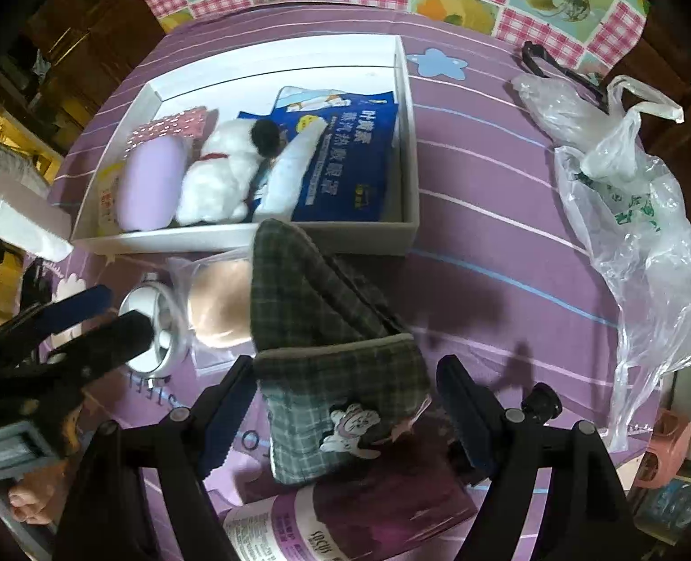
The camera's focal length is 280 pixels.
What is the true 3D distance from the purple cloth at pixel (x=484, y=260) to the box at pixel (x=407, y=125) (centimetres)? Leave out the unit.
9.1
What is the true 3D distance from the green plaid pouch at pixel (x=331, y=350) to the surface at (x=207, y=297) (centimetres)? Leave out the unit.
9.4
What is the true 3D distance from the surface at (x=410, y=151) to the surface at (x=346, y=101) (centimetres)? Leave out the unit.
9.0
